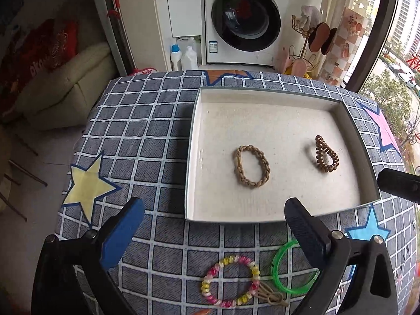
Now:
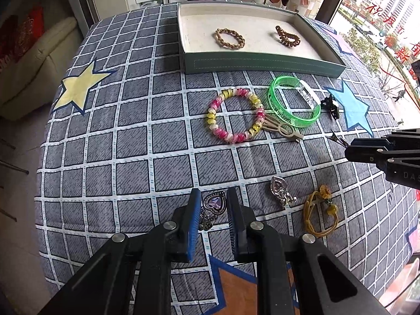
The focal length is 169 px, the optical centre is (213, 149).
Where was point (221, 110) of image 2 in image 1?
[217, 276]
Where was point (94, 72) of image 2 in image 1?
[99, 176]
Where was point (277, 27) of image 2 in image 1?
[317, 137]
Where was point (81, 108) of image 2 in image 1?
[89, 221]
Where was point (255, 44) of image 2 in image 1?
[282, 175]
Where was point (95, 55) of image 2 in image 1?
[103, 147]
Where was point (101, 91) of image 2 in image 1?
[106, 211]
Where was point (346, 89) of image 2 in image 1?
[371, 219]
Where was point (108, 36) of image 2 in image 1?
[119, 117]
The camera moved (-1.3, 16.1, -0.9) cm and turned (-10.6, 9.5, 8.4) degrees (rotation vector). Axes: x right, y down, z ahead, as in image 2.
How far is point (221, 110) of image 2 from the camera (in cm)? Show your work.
Match in image 1: (217, 276)
Lens distortion: too large to triangulate
Depth: about 19.1 cm
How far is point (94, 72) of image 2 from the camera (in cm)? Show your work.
Match in image 1: (99, 176)
Lens distortion: too large to triangulate
Depth: about 20.7 cm
